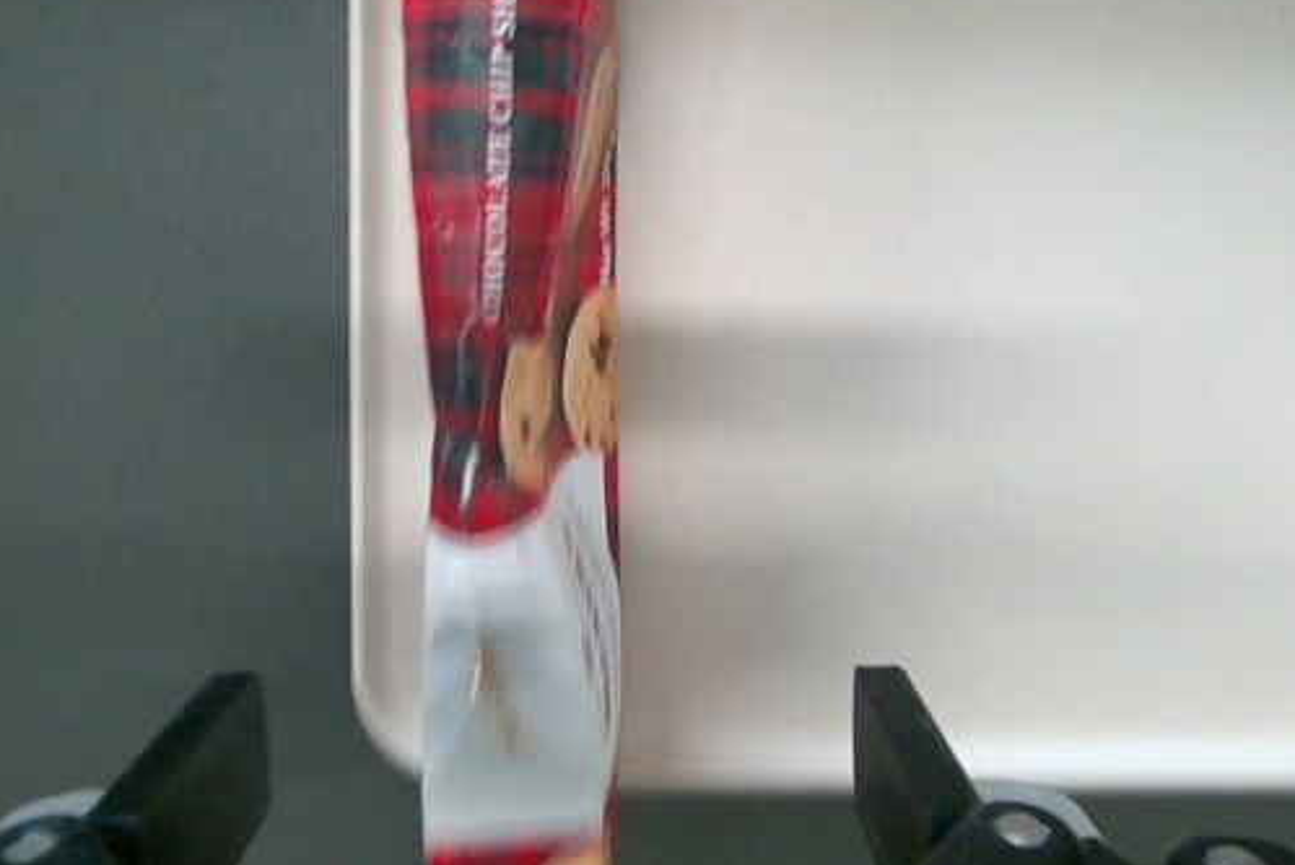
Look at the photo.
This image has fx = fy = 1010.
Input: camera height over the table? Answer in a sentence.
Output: The camera is at 282 mm.
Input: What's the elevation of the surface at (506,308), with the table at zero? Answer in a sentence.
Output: It's 81 mm up.
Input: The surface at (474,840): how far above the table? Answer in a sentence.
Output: Its height is 74 mm.
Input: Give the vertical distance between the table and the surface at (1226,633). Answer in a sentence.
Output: Its height is 0 mm.
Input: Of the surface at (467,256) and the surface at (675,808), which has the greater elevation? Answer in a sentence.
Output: It's the surface at (467,256).
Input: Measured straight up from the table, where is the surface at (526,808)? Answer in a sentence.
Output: Its height is 74 mm.
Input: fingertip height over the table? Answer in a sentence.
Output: The tips are 126 mm up.
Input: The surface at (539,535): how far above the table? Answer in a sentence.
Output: Its height is 77 mm.
